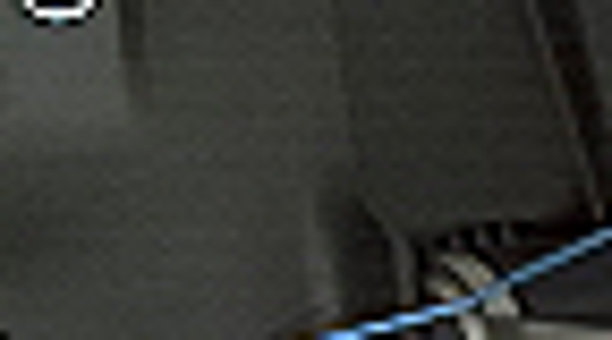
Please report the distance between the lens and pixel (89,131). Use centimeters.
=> 43.3 centimeters.
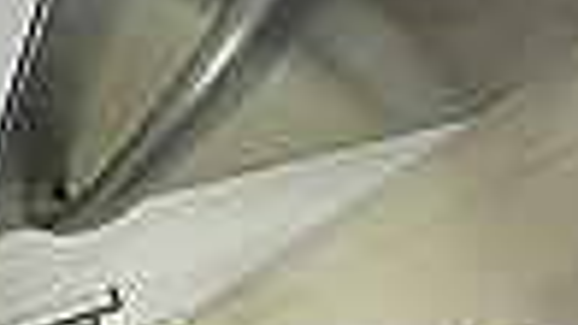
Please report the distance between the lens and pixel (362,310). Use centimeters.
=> 120.1 centimeters.
